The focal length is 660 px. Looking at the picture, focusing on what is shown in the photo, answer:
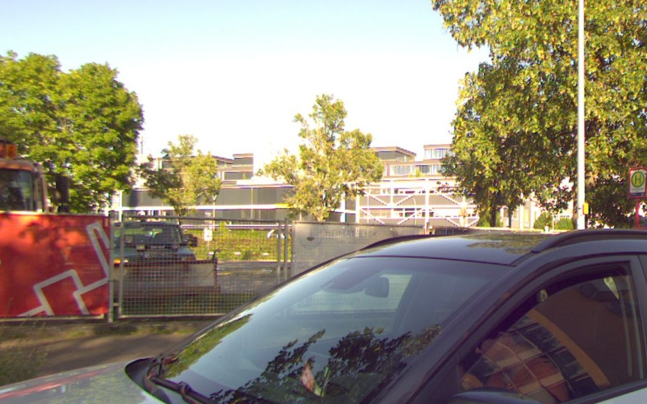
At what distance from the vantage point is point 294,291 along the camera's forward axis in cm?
254

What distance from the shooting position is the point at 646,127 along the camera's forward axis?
47.2 ft

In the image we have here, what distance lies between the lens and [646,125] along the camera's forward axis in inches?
568

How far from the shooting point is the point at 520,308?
3.49m

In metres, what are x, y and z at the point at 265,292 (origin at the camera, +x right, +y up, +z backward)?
(-0.24, -0.37, -2.82)

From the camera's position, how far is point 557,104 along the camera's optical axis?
53.9ft

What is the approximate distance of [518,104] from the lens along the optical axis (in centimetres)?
1599

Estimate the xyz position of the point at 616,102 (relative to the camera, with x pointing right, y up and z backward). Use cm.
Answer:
(701, 233, -1501)

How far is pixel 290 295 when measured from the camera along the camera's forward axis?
255 centimetres

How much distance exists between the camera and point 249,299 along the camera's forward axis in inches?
112

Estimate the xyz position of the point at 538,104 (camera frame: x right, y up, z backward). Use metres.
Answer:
(5.33, 2.36, -15.83)

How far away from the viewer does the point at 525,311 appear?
3.64m
